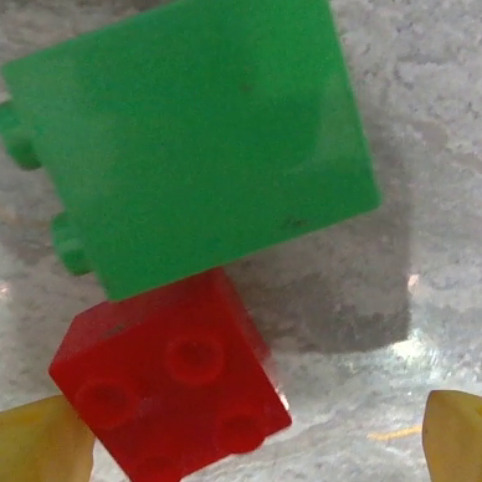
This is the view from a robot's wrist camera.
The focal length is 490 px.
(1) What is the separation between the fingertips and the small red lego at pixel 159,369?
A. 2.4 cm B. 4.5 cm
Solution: A
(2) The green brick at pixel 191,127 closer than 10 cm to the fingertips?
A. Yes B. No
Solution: A
